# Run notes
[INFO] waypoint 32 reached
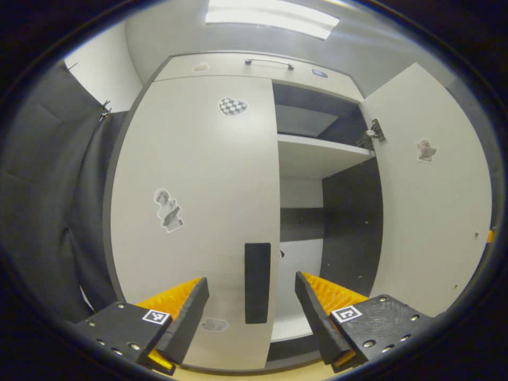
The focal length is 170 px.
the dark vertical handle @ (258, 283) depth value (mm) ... 166
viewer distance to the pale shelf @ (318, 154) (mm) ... 334
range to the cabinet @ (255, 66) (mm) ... 289
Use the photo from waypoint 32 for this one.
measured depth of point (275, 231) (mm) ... 225
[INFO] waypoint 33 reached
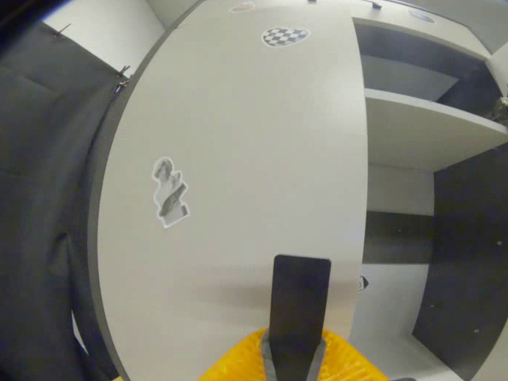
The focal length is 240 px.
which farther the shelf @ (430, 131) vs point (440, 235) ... point (440, 235)
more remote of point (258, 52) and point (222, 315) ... point (258, 52)
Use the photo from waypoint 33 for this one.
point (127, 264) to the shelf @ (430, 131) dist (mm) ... 405
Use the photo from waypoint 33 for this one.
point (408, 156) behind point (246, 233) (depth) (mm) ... 181
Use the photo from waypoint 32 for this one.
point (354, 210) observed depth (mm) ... 407
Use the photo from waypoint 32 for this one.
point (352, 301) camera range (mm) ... 76
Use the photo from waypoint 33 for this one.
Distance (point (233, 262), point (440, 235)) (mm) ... 438
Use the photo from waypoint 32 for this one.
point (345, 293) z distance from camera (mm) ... 88
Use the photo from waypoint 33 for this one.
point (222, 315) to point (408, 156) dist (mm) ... 405
